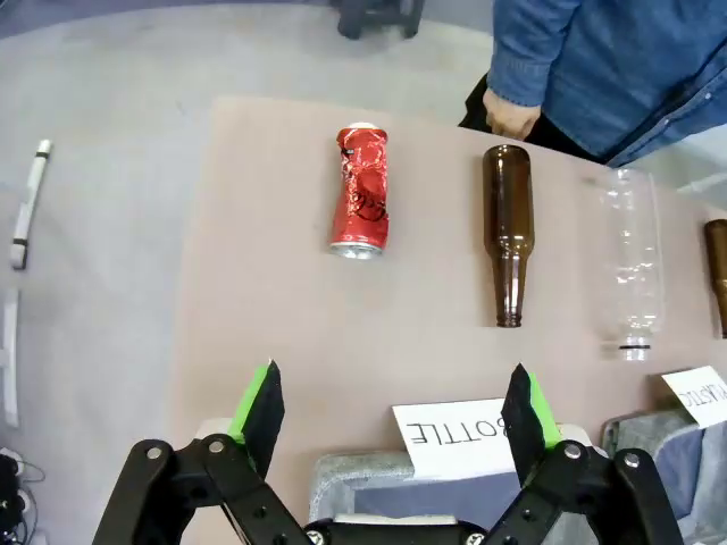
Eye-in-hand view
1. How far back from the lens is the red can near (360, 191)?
Roughly 39.5 cm from the viewpoint.
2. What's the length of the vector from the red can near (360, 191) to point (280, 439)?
Roughly 25.4 cm.
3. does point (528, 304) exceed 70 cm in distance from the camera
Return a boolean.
false
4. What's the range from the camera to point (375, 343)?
I'd estimate 40.4 cm.
